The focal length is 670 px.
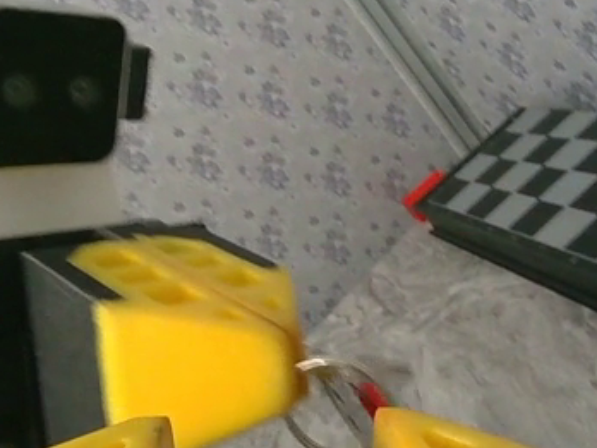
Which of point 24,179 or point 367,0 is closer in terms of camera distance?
point 24,179

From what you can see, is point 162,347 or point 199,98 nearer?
point 162,347

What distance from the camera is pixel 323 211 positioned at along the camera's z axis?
855 millimetres

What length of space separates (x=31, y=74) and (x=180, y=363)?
0.295ft

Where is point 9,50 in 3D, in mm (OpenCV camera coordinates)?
(-73, -43, 162)

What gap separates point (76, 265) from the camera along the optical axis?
15.3 cm

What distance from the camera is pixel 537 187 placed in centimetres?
63.4

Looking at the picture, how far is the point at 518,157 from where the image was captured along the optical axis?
2.312ft

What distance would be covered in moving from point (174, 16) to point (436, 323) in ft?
1.484

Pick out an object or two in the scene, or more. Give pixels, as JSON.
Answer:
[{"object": "keyring", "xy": [330, 411]}]

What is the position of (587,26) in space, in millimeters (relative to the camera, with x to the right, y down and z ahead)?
(277, -190, 647)

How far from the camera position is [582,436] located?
445 mm

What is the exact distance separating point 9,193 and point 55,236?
1.7 cm

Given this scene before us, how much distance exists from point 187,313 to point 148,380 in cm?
1.4

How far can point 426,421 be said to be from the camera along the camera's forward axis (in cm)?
8.8

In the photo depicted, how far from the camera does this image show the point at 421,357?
0.624 meters

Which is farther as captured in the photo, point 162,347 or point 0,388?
point 0,388

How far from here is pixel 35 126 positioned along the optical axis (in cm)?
17.3
